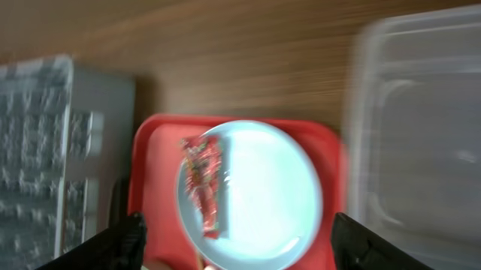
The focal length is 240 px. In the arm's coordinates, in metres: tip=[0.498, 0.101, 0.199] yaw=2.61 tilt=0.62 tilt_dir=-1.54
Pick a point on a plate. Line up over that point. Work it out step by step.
Plate: at (269, 196)
Where the gripper would land: (300, 180)
Error right in the image ~ -0.038 m
Error up in the image ~ -0.021 m
Image right, in the arm's axes = (cos(yaw), sin(yaw)) = (cos(2.61), sin(2.61)) = (-0.862, 0.507)
Image up, in the arm's axes = (-sin(yaw), cos(yaw)) = (-0.507, -0.862)
Move = error right * image right + error up * image up = -0.038 * (-0.862, 0.507) + (-0.021) * (-0.507, -0.862) = (0.043, -0.001) m
New position = tip + move = (0.498, 0.101) + (0.043, -0.001) = (0.541, 0.100) m
Length of the move = sqrt(0.043**2 + (-0.001)**2) = 0.043 m
Lined up to begin with (within 0.02 m)? 0.043 >= 0.02, so no
